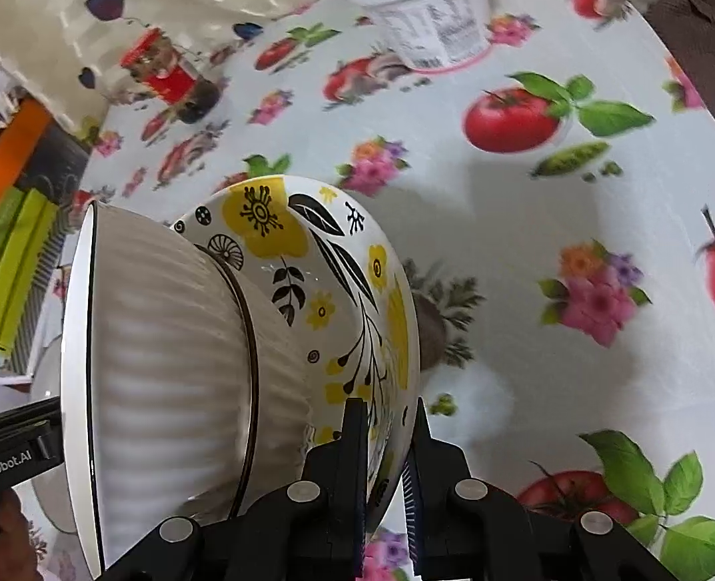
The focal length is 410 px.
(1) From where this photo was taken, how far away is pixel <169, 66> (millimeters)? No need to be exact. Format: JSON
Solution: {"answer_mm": 405}
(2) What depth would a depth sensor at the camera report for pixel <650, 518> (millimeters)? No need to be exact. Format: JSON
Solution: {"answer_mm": 127}
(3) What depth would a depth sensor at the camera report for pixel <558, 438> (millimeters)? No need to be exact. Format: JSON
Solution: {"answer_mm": 164}
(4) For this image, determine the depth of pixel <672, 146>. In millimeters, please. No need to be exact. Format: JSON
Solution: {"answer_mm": 183}
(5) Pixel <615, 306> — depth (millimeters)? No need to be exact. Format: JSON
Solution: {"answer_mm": 174}
